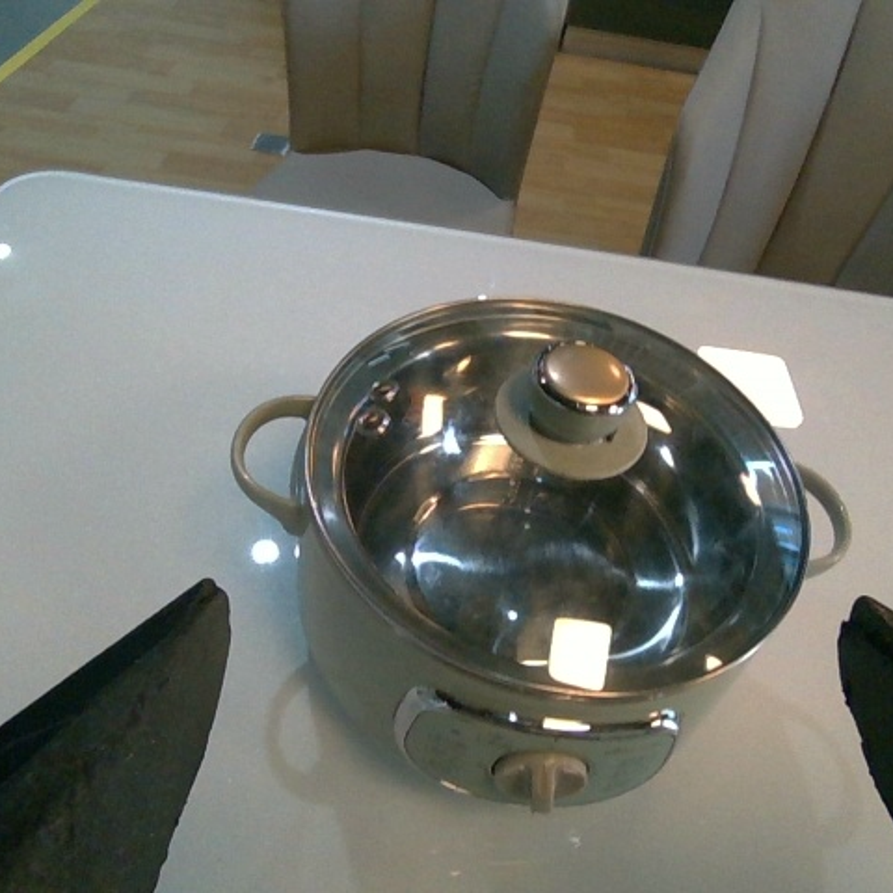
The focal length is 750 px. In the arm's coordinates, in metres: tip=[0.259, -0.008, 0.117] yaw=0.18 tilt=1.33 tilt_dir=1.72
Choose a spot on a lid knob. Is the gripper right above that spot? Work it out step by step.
Lid knob: at (586, 384)
Going straight down, the gripper lands: below the image
Error right in the image ≈ 0.056 m
Error up in the image ≈ 0.182 m
Image right, in the arm's axes = (cos(yaw), sin(yaw)) = (cos(0.18), sin(0.18)) = (0.984, 0.179)
Image up, in the arm's axes = (-sin(yaw), cos(yaw)) = (-0.179, 0.984)
Move = error right * image right + error up * image up = 0.056 * (0.984, 0.179) + 0.182 * (-0.179, 0.984) = (0.023, 0.189) m
Goal = tip + move = (0.259, -0.008) + (0.023, 0.189) = (0.282, 0.181) m
Distance to move = sqrt(0.023^2 + 0.189^2) = 0.190 m
Lined up (within 0.02 m)? 0.190 >= 0.02, so no
